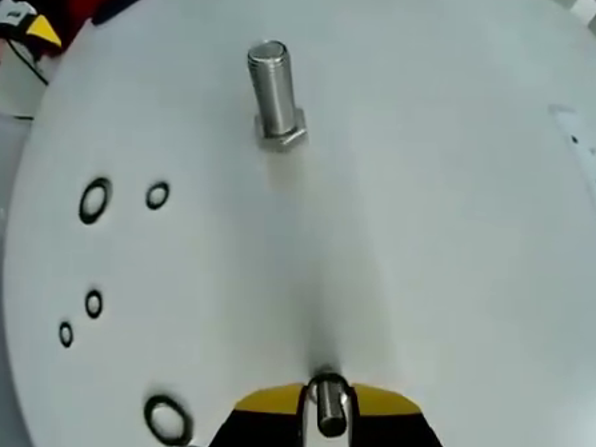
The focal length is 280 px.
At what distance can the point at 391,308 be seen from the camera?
13.6cm

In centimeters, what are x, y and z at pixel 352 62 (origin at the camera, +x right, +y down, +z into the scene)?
(3.9, -12.7, 19.2)

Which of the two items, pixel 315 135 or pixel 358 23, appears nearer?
pixel 315 135

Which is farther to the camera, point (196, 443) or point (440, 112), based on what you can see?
point (440, 112)

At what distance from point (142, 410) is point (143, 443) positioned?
2.5cm

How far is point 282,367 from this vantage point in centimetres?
13.0

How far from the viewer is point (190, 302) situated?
144 millimetres

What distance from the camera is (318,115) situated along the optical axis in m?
0.18

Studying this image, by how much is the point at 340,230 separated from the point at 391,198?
0.04 meters

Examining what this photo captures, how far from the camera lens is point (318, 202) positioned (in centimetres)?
15.7

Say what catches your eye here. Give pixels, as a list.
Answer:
- small bolt (332, 407)

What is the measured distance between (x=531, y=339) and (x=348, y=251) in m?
0.13

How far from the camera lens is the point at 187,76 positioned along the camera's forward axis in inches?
7.86

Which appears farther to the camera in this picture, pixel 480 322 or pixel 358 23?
pixel 358 23

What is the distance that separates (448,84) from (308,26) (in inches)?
5.16

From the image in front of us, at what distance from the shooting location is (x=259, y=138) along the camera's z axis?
17.3 cm

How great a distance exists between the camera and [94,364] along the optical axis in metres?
0.13

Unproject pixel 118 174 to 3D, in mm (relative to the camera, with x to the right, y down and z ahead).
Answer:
(-131, -40, 175)
